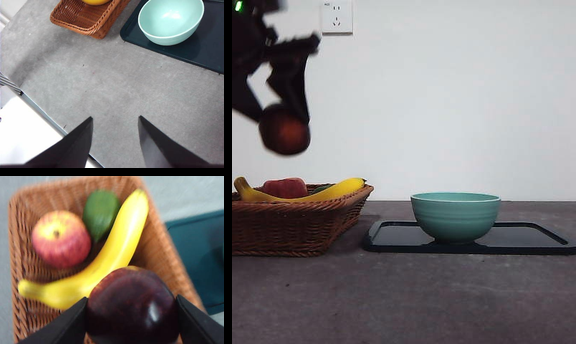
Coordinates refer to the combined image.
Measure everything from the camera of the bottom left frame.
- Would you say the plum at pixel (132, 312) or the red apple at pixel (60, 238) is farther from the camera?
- the red apple
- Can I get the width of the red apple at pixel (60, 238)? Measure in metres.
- 0.068 m
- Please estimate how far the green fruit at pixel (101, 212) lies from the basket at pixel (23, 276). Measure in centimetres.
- 12.7 cm
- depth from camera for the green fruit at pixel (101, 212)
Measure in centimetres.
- 27.2 cm
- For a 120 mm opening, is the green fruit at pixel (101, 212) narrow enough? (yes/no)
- yes
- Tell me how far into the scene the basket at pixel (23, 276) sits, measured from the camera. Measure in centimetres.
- 23.1 cm
